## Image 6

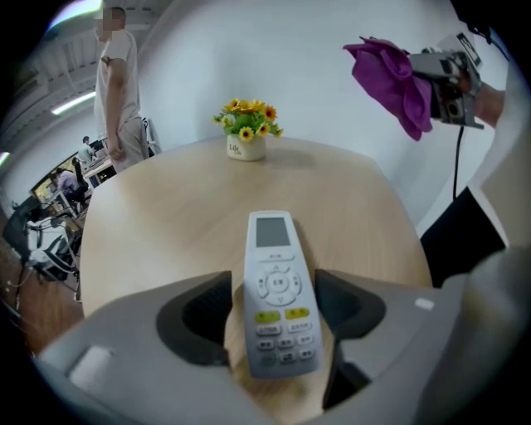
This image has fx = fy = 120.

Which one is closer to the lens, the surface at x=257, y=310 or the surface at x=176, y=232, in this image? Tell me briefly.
I'd say the surface at x=257, y=310.

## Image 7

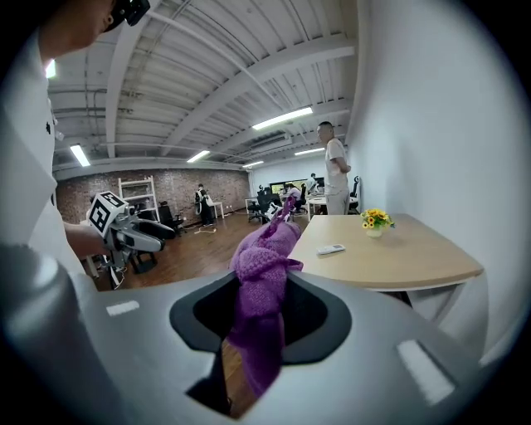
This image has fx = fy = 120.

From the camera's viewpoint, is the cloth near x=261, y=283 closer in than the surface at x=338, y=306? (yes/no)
no

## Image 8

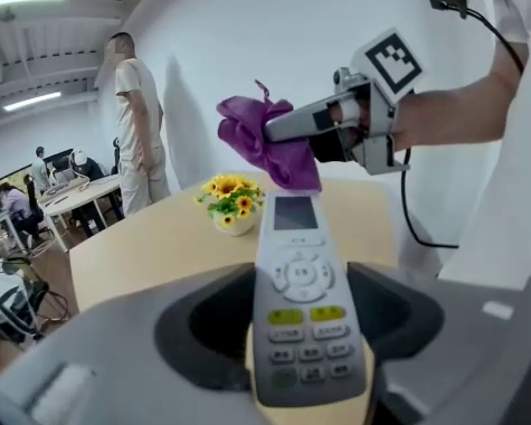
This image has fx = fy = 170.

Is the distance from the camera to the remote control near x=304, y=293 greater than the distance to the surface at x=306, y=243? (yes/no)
no

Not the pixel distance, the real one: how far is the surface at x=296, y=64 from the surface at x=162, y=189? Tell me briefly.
roughly 117.5 centimeters

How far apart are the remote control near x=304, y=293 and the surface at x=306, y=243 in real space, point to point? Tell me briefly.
About 3.2 centimeters, straight-line.

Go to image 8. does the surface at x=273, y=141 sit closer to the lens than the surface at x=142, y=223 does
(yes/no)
yes

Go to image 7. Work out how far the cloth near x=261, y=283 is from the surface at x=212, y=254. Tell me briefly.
Roughly 227.3 centimeters in a straight line.

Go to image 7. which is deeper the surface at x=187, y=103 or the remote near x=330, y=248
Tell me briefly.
Looks like the surface at x=187, y=103.

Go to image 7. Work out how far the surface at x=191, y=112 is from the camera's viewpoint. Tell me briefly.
The surface at x=191, y=112 sits about 185.5 centimeters away.

